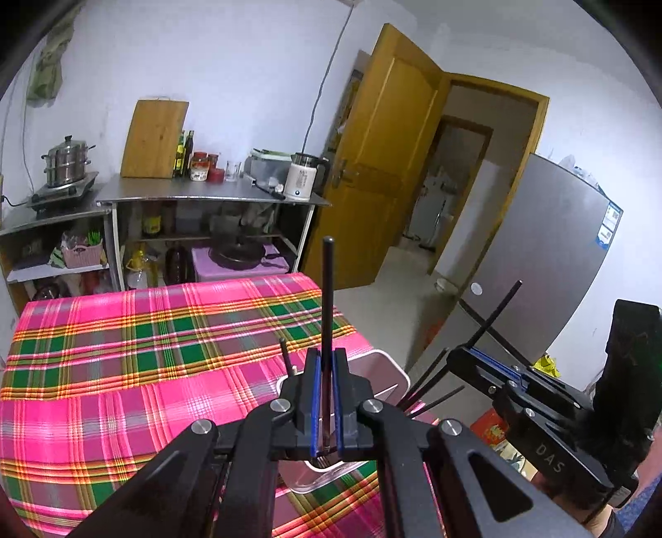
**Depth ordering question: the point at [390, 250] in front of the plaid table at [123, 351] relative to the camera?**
no

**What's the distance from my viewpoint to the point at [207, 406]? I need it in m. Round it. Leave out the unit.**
0.3

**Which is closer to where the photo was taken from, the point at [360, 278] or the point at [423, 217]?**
point at [360, 278]

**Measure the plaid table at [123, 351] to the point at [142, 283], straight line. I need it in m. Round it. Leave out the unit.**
1.1

